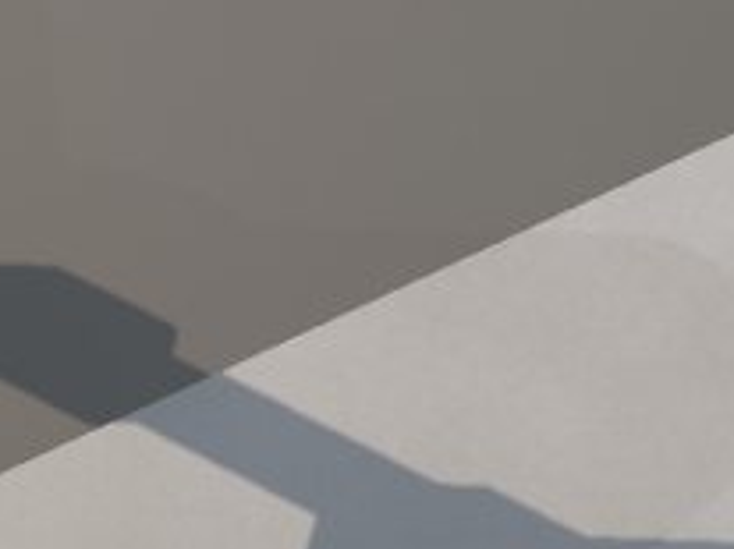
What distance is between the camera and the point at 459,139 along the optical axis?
119mm

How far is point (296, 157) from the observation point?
0.394ft

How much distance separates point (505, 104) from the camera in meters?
0.12

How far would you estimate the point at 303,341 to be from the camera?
12.9 cm

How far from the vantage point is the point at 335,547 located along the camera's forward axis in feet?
0.45
